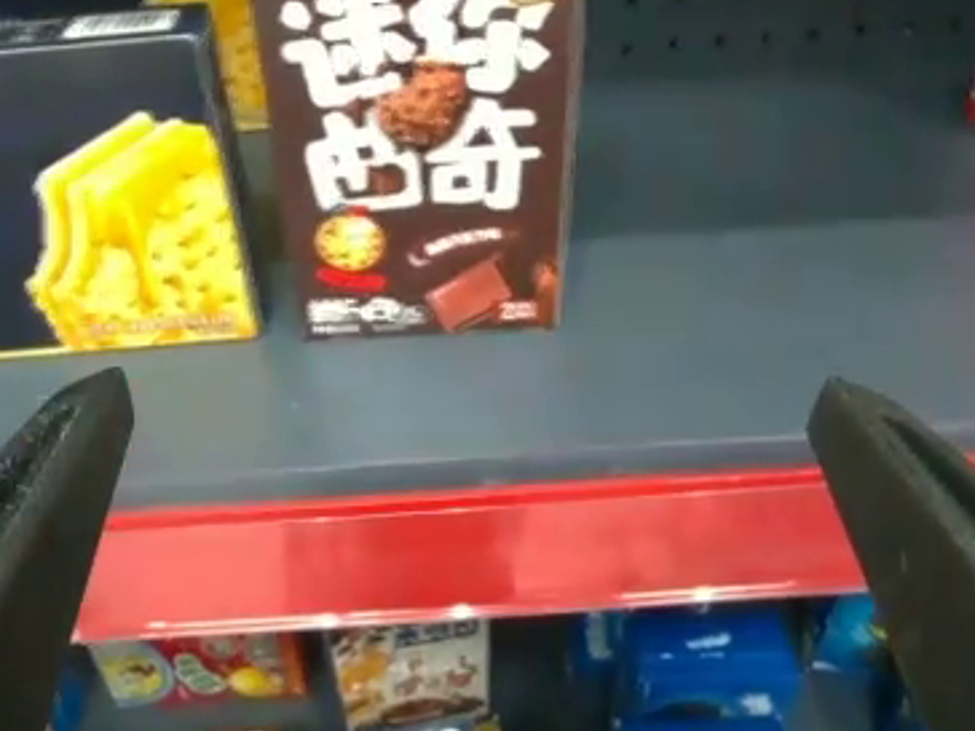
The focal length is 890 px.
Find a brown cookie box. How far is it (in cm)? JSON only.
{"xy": [416, 135], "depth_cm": 25.9}
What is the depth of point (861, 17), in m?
0.453
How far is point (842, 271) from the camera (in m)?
0.328
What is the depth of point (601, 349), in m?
0.300
